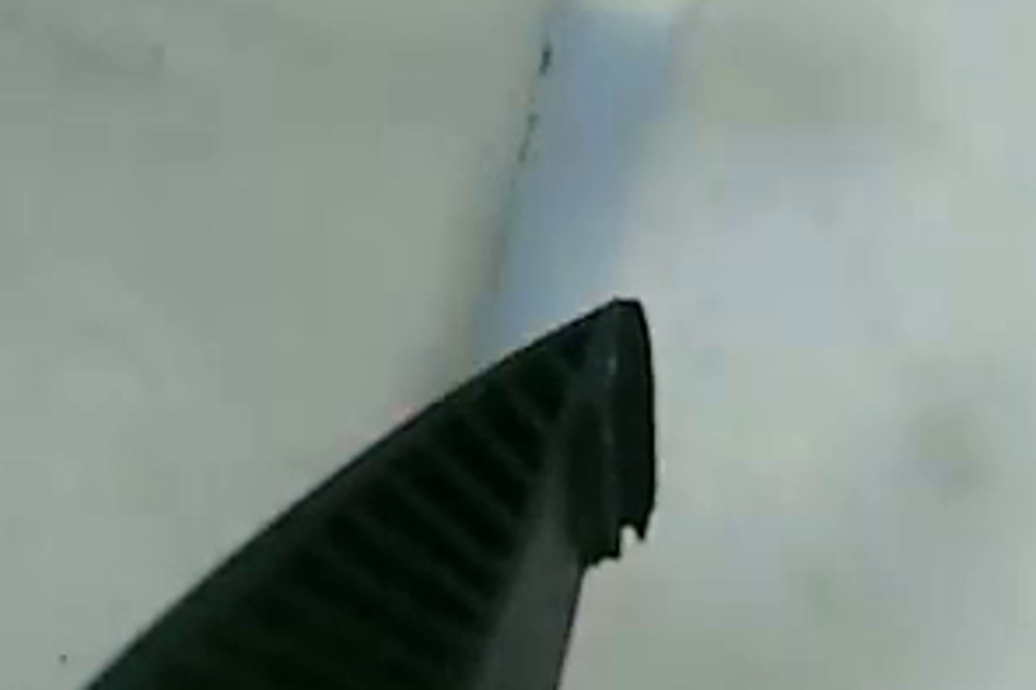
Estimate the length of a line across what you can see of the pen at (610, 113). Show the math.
True span ≈ 1.3 cm
Edge pixels: (535, 92), (652, 126)
Apparent span = sqrt((652 - 535)^2 + (126 - 92)^2) = 122 px
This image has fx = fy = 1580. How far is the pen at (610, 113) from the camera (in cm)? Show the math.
Depth = focal length * true span / apparent span = 1580 * 1.3 / 122 = 16.8 cm
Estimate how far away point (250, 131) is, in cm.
16.5
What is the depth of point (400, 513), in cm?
10.8
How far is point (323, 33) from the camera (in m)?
0.161
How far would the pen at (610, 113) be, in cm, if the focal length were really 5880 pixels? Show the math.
Depth = focal length * true span / apparent span = 5880 * 1.3 / 122 = 62.7 cm
